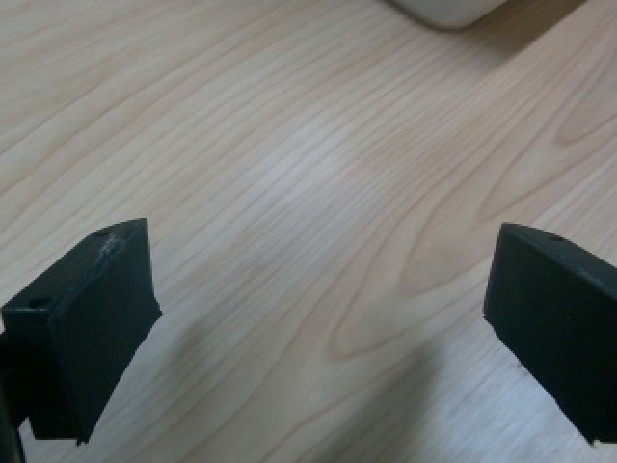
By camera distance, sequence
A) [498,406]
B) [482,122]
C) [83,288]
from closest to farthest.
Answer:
[83,288] → [498,406] → [482,122]

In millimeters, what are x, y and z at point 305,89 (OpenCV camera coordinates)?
(-1, -55, 162)

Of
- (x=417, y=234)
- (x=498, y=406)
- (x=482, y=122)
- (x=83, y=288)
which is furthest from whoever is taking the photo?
(x=482, y=122)

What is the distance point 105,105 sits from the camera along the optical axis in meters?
0.15

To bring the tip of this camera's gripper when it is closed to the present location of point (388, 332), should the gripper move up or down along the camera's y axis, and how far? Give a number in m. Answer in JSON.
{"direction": "down", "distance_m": 0.020}

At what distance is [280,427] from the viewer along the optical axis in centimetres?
10.3

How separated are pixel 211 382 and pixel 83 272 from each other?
0.05m

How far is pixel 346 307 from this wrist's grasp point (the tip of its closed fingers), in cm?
1.7

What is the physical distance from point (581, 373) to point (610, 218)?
0.315 feet

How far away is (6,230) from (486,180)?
0.16 metres

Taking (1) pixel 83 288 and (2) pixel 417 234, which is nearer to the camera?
(1) pixel 83 288

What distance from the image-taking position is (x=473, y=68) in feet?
0.58

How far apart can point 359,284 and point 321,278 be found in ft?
0.04

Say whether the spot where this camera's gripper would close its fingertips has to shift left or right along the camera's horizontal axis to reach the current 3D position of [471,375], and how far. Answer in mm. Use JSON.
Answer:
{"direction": "right", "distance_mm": 41}

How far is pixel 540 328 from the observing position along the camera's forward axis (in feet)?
0.26

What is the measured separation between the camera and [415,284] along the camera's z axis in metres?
0.13

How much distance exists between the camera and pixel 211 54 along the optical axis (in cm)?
16.8

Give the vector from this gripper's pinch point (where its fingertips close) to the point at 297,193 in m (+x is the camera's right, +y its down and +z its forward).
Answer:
(-0.006, -0.020, 0.024)

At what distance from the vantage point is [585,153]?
0.517ft

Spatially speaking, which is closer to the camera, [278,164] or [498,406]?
[498,406]

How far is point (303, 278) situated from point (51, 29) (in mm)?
152

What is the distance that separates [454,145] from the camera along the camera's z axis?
0.15m

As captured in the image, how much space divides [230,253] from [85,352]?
6.5 centimetres

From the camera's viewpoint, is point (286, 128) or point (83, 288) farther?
point (286, 128)

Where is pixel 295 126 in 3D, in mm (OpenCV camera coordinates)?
(-5, -38, 152)

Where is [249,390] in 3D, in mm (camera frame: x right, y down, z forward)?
(-15, 41, 106)

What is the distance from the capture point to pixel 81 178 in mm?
133
